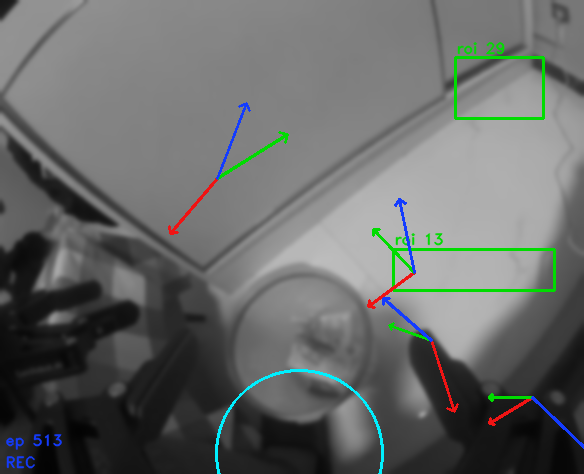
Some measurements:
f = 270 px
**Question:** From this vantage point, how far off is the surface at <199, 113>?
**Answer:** 14.6 in

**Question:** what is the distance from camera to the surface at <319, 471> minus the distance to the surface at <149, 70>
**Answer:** 2.6 in

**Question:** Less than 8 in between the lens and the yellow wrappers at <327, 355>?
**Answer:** nope

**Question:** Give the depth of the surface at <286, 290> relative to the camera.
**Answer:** 15.5 in

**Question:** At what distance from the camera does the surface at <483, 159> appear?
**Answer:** 22.1 in

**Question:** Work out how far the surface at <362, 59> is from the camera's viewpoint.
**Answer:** 16.8 in

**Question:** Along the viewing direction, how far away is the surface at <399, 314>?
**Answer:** 19.1 in

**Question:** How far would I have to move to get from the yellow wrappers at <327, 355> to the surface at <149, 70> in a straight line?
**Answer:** 20.8 in

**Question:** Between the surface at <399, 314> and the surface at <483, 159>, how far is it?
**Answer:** 18.7 in

